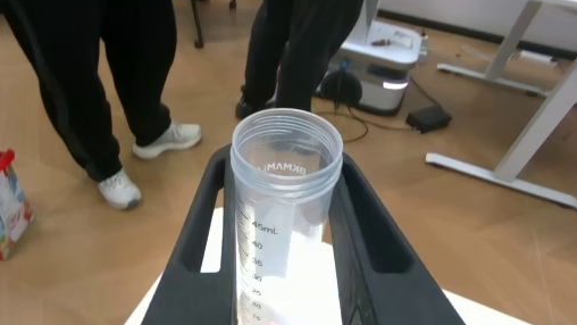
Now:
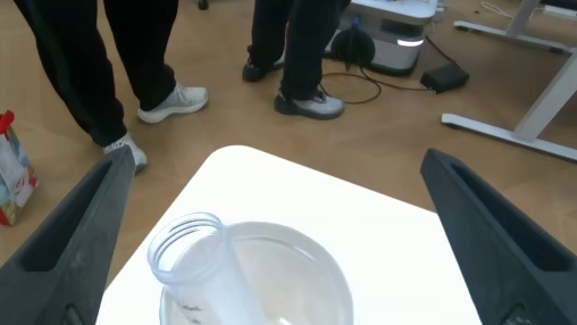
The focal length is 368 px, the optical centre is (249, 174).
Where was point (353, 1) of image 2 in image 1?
[342, 47]
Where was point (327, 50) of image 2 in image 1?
[317, 90]
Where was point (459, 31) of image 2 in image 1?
[442, 73]
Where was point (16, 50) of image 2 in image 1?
[16, 84]
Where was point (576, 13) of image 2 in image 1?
[550, 58]
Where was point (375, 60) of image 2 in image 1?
[362, 101]
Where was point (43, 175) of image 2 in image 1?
[38, 209]
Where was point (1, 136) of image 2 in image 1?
[0, 173]
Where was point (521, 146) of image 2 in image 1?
[501, 185]
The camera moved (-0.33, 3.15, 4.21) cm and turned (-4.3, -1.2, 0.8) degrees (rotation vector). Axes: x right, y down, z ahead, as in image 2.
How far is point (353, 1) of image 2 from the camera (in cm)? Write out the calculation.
In image 1: (342, 47)
Lens distortion: small
Without the rotation = (342, 47) rotated by (4.3, 1.2, -0.8) degrees = (351, 13)
Shift in y = 13 - 1 = 12 px
Pixels from centre = 13 - 174 = -161 px
Depth = (focal length * move down - pixels from centre * move ahead) / shift = (368 * 3.15 - (-161) * 4.21) / 12 = (1159.2 - (-677.81)) / 12 = 1837.01 / 12 = 153.1 cm
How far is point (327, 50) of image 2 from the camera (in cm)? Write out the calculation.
In image 1: (317, 90)
Lens distortion: small
Without the rotation = (317, 90) rotated by (4.3, 1.2, -0.8) degrees = (325, 59)
Shift in y = 59 - 50 = 9 px, too small to triangulate
Depth ≈ 174.0 cm
